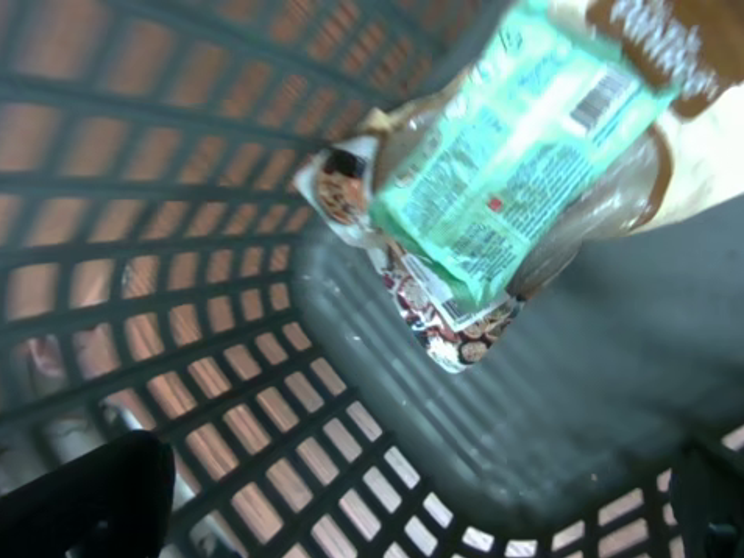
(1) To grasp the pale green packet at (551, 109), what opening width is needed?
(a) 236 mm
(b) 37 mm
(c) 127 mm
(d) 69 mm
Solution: d
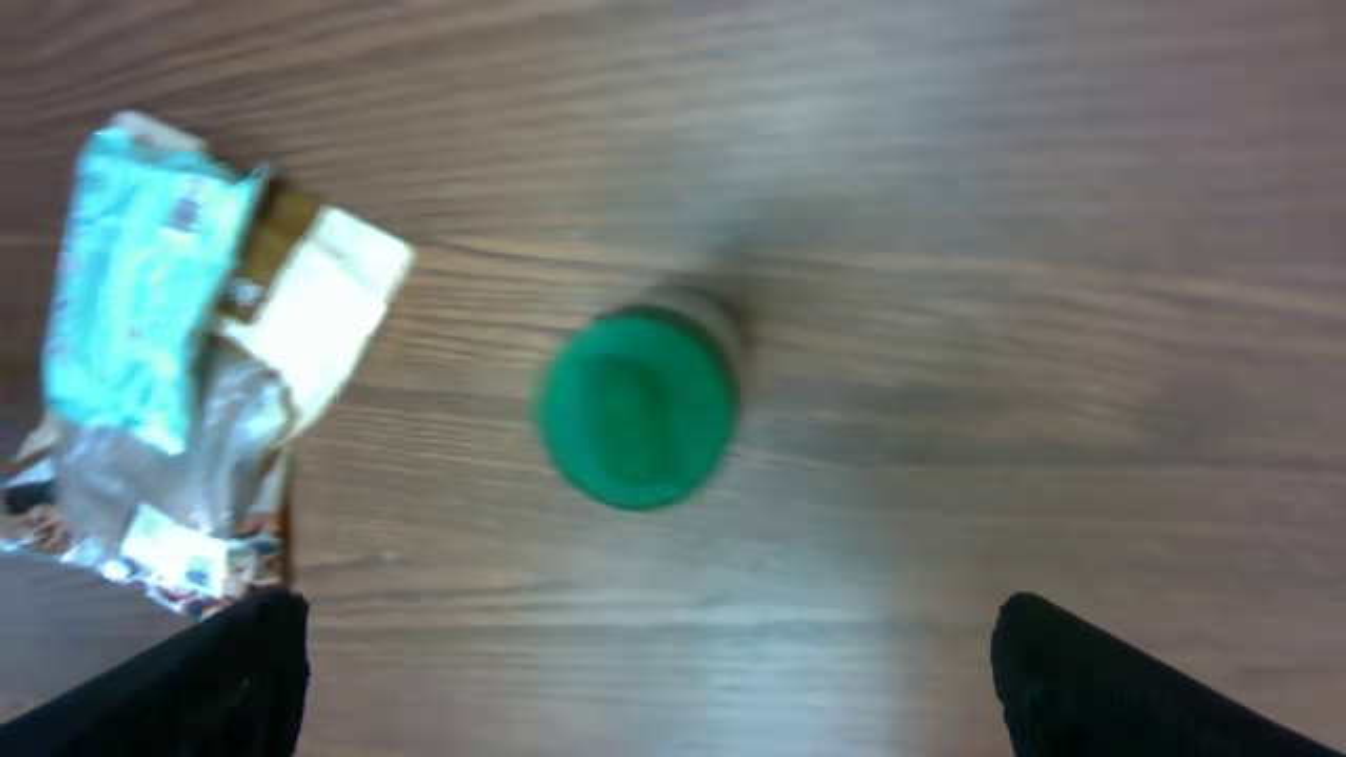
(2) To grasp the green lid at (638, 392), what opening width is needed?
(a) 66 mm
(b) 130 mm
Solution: a
